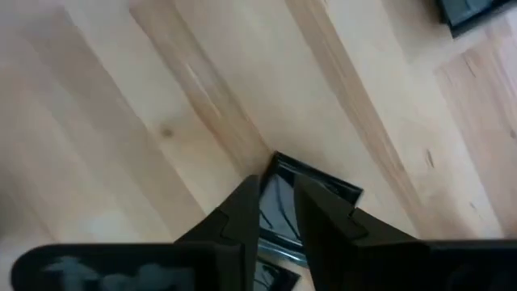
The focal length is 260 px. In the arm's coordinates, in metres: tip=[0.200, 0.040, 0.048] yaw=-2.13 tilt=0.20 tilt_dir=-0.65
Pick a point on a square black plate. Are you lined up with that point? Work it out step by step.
Square black plate: pixel (279, 202)
Going straight down, the gripper lands at: (272, 159)
Error right in the image ≈ 0.005 m
Error up in the image ≈ -0.027 m
Image right, in the arm's axes = (cos(yaw), sin(yaw)) = (cos(-2.13), sin(-2.13)) = (-0.531, -0.848)
Image up, in the arm's axes = (-sin(yaw), cos(yaw)) = (0.848, -0.531)
Move = error right × image right + error up × image up = 0.005 × (-0.531, -0.848) + (-0.027) × (0.848, -0.531) = (-0.026, 0.010) m
New position = tip + move = (0.200, 0.040) + (-0.026, 0.010) = (0.174, 0.050) m
Length of the move = √((-0.026)² + 0.010²) = 0.028 m
Lined up (within 0.02 m)? 0.028 ≥ 0.02, so no
